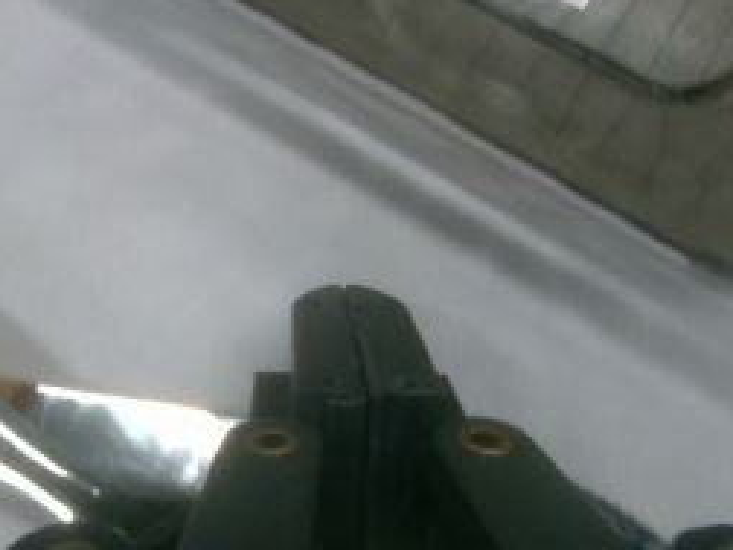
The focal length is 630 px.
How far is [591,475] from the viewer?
112 millimetres

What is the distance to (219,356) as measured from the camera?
110 millimetres

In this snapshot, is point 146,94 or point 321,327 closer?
point 321,327

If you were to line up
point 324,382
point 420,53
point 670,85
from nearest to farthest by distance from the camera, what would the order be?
point 324,382 → point 670,85 → point 420,53

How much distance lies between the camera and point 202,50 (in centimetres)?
13.5

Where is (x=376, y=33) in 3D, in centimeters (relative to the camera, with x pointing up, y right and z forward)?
(4.7, 0.1, 12.5)

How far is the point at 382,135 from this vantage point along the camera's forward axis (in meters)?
0.132

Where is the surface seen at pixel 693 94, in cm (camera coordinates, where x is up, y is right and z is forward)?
(2.6, 4.7, 10.0)

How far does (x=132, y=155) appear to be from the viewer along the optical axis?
0.405ft

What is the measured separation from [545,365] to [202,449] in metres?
0.064

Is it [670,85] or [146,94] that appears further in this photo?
[146,94]

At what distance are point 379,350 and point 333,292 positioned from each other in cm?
3.1

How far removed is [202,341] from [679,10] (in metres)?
0.130

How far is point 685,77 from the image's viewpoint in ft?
0.326

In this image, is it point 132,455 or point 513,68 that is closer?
point 132,455

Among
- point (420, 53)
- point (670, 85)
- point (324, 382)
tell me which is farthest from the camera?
point (420, 53)

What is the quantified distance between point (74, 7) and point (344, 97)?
0.065 meters

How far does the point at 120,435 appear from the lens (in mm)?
84

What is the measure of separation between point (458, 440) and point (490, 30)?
0.234ft

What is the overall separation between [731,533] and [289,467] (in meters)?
0.041

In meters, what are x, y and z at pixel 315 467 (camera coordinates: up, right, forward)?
(-0.020, -0.005, 0.065)

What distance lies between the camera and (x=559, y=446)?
11.3cm

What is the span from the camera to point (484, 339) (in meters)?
0.118
